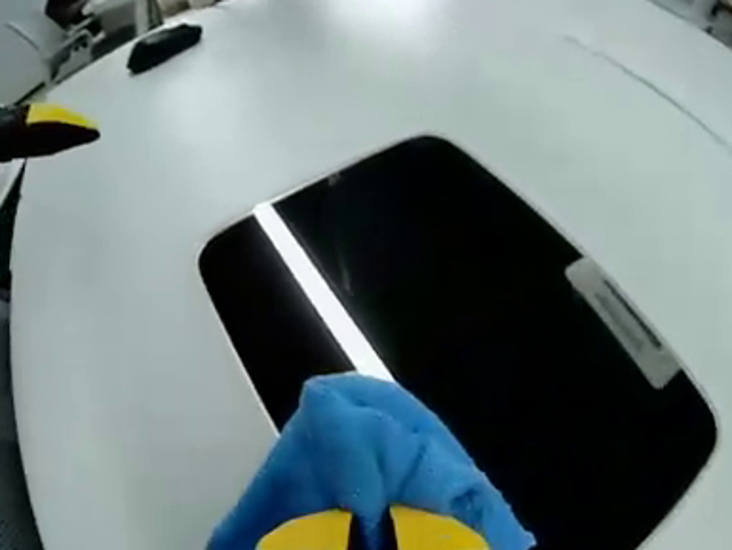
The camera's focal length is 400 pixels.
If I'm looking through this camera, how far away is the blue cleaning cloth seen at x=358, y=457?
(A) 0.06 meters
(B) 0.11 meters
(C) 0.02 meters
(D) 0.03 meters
B
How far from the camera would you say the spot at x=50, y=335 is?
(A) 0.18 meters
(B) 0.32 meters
A
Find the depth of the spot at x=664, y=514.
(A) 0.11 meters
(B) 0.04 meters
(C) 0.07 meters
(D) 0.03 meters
A
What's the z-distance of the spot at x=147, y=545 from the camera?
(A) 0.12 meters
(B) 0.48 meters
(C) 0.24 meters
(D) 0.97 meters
A
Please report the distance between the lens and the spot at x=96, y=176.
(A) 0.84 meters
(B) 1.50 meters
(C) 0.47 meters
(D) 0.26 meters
D
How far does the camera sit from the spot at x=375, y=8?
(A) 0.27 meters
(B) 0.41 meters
B
